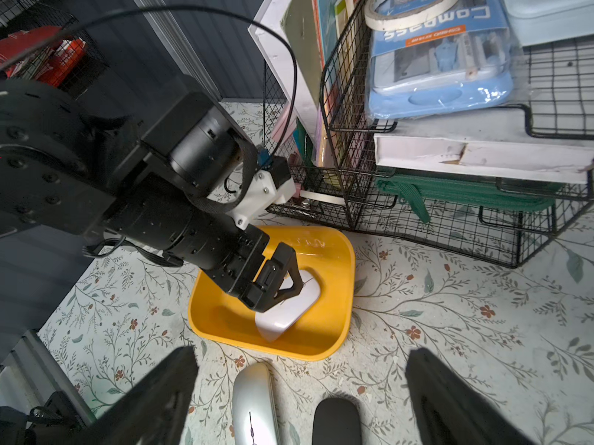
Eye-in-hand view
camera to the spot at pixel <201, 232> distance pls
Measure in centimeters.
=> 21.9
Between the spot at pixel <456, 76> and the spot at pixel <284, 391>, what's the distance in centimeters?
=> 38.6
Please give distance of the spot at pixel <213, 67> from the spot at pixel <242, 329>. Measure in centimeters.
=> 65.6
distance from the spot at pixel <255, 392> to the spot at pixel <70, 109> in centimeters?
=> 34.0
